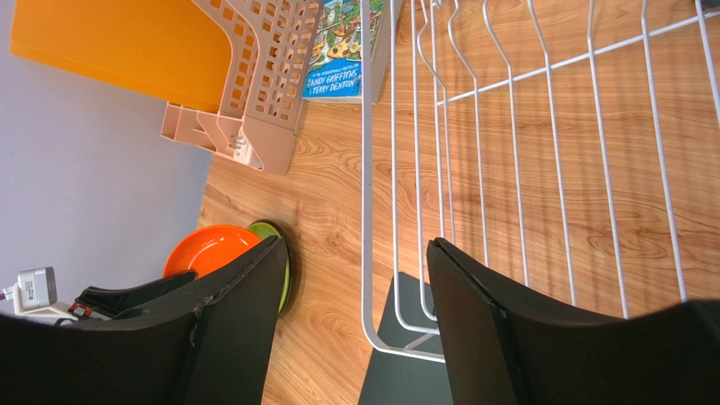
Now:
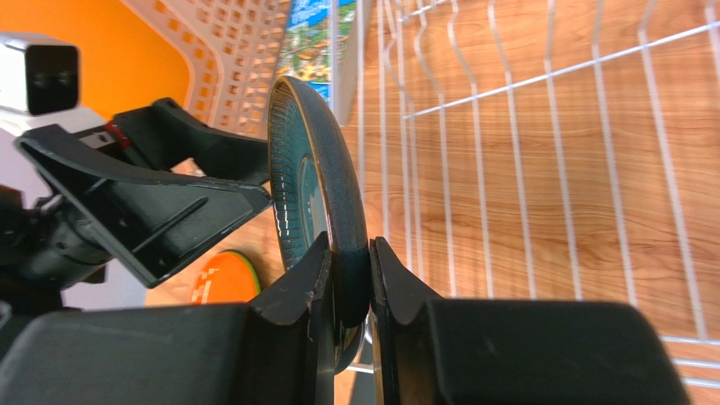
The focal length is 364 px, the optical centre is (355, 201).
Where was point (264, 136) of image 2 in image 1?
[298, 111]
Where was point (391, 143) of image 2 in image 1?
[423, 122]
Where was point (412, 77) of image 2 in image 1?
[445, 54]
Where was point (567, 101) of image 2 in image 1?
[607, 82]
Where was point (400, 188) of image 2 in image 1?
[429, 167]
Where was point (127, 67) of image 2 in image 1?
[173, 43]
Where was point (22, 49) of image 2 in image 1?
moved
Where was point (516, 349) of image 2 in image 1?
on the gripper
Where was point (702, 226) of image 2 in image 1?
out of view
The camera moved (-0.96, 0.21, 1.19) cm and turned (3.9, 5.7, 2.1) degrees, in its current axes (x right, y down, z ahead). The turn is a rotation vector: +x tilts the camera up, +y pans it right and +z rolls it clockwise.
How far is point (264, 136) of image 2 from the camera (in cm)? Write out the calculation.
Same point in image 1: (298, 111)
Lens distortion: small
Corrected for the turn = (298, 111) rotated by (-3.9, -5.7, -2.1) degrees = (258, 138)
Disparity in x = 258 - 264 = -6 px, too small to triangulate
Estimated depth ≈ 52.6 cm
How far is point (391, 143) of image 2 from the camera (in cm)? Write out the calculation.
Same point in image 1: (423, 122)
Lens distortion: small
Corrected for the turn = (423, 122) rotated by (-3.9, -5.7, -2.1) degrees = (383, 147)
Disparity in x = 383 - 391 = -8 px, too small to triangulate
Estimated depth ≈ 39.5 cm
